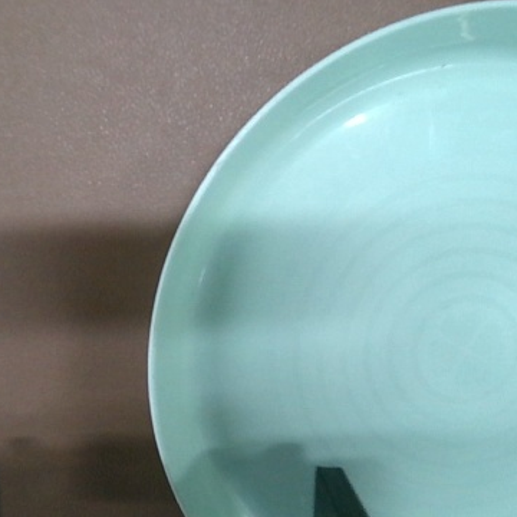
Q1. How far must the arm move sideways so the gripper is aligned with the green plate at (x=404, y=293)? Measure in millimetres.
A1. About 70 mm right.

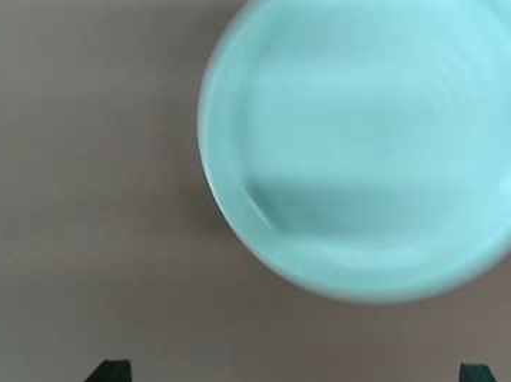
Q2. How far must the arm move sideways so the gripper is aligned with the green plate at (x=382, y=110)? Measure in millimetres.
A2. About 37 mm right.

